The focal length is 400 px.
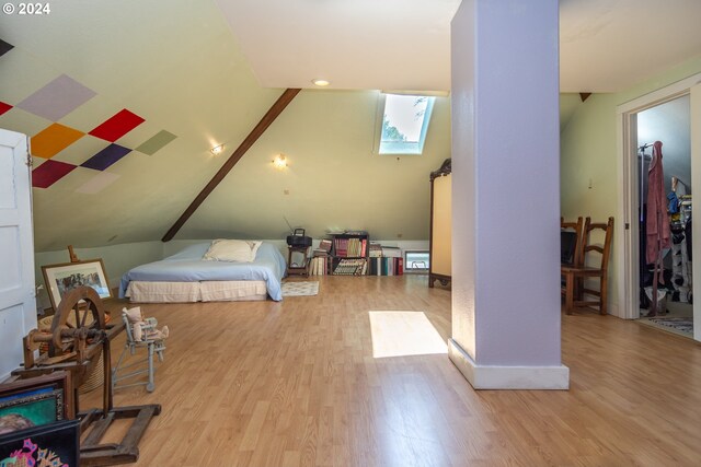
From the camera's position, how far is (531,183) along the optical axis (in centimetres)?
225

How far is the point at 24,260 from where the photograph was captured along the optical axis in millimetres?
2207

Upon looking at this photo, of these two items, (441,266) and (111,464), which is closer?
(111,464)

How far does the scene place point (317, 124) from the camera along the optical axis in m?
5.41

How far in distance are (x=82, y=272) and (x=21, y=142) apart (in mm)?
2132

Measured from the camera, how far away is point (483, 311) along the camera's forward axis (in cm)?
224

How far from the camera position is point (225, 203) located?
6543 mm

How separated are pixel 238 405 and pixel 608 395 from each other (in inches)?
77.5

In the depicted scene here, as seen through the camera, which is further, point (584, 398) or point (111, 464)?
point (584, 398)

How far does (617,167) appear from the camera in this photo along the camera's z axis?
3.93 m

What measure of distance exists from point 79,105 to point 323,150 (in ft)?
11.5

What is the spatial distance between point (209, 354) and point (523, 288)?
2153 millimetres

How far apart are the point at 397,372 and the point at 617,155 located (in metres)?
3.19

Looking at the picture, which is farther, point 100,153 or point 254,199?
point 254,199

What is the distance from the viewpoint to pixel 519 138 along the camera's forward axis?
2250mm

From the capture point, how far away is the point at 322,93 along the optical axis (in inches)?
196

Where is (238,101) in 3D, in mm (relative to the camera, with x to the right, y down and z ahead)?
(-1193, -1409, 4223)

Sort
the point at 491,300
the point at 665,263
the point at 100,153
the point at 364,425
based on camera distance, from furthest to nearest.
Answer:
the point at 665,263, the point at 100,153, the point at 491,300, the point at 364,425

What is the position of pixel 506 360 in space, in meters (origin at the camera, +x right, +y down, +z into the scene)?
(0.88, 0.72, 2.24)

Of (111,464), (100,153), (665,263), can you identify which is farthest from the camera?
(665,263)

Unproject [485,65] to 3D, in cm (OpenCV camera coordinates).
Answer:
(76, -95, 224)

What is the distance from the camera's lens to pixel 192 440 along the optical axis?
1.72 m

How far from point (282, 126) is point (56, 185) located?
2853 millimetres
